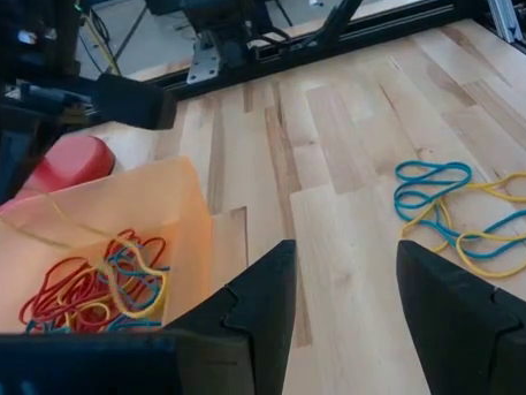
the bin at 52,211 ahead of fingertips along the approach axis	22.5 centimeters
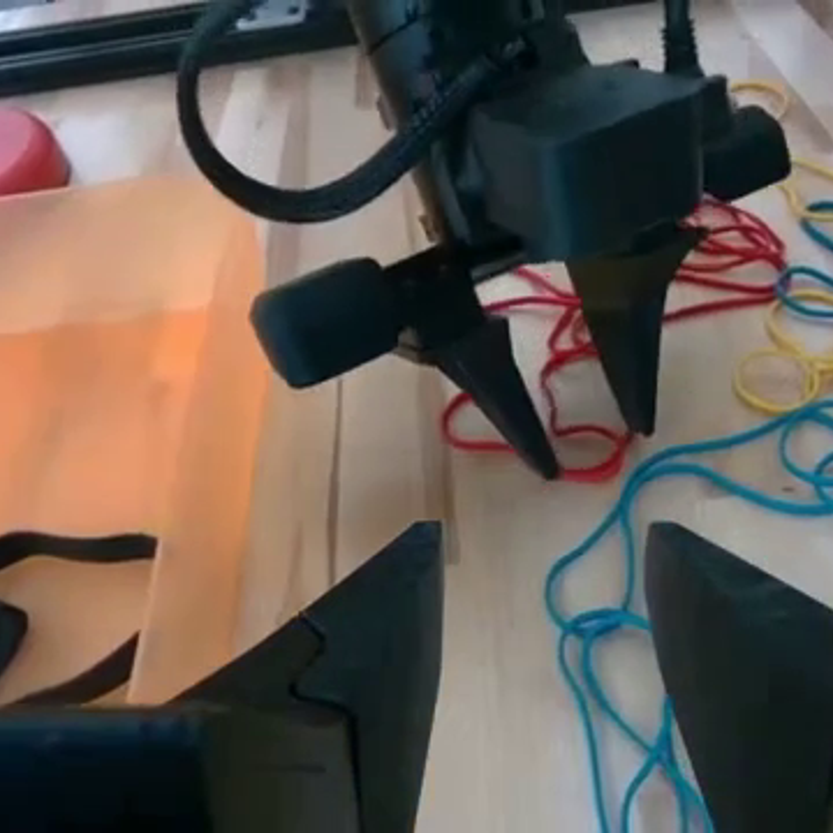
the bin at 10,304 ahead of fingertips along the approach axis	25.4 centimeters
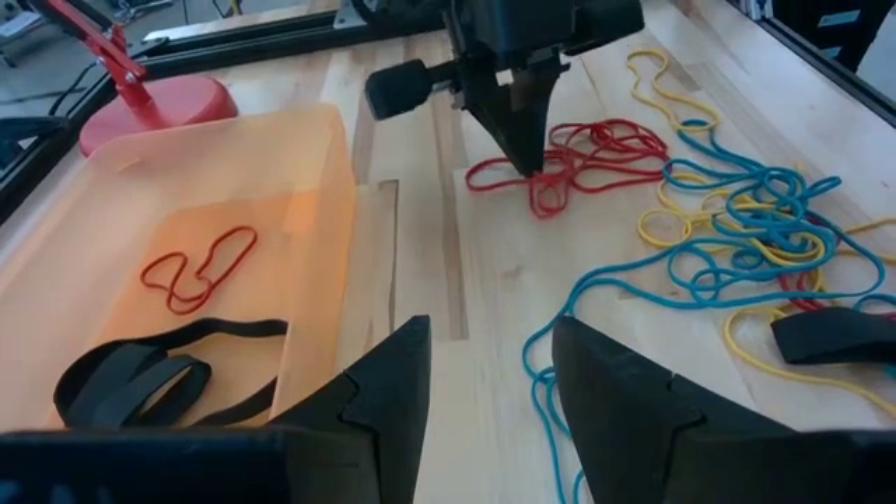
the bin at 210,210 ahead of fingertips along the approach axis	25.9 centimeters
